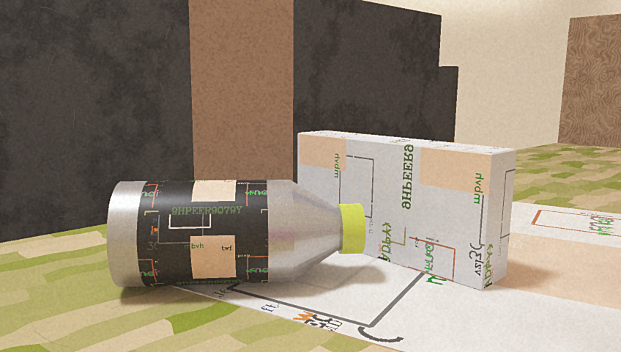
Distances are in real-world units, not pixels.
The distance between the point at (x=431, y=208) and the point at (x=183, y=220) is 14.5 cm.
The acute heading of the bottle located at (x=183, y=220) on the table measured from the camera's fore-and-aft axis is 84 deg.
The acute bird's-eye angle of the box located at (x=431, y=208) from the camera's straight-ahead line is 45 deg.
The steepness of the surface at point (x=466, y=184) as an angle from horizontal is 90 deg.
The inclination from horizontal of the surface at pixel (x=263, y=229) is 71 deg.
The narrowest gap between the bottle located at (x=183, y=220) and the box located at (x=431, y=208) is 2.3 cm.
